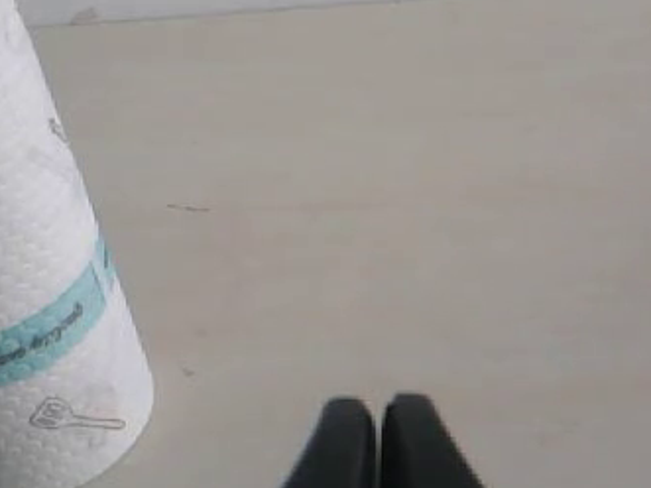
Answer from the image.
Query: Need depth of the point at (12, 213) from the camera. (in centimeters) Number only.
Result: 28.5
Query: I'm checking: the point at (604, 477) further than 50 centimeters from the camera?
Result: No
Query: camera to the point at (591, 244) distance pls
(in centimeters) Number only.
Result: 41.6
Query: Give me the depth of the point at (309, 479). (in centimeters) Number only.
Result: 9.5
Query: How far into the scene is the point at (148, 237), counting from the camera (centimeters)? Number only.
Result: 46.3
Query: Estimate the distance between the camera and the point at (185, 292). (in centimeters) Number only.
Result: 42.8
